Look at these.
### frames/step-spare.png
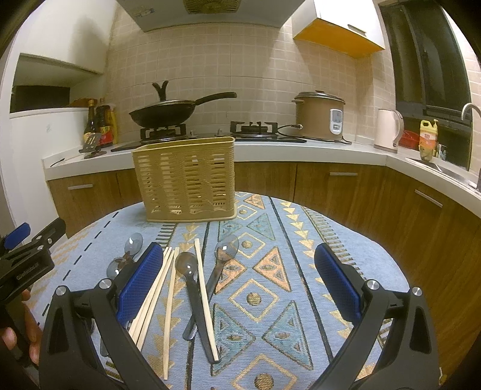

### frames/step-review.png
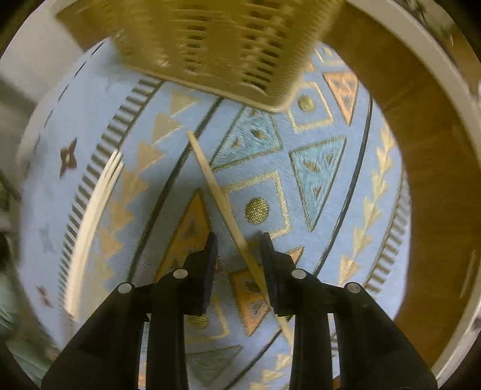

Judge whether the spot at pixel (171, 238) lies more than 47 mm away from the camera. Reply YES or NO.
YES
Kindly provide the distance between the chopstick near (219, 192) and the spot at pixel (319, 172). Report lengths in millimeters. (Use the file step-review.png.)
approx. 72 mm
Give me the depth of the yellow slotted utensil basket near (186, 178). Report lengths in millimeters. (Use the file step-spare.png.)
approx. 301 mm
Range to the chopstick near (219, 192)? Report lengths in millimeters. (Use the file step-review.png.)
approx. 120 mm
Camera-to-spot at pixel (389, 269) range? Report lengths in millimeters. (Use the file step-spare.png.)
approx. 194 mm
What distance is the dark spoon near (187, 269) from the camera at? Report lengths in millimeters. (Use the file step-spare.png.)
approx. 225 mm
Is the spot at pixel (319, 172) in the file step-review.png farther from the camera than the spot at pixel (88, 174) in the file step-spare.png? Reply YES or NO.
NO
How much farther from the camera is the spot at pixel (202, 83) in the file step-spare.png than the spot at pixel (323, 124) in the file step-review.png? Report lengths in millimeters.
788 mm
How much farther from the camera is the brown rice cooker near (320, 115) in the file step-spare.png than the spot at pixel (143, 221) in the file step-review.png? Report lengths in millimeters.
624 mm
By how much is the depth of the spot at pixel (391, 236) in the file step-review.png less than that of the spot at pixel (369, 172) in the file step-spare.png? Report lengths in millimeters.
494 mm
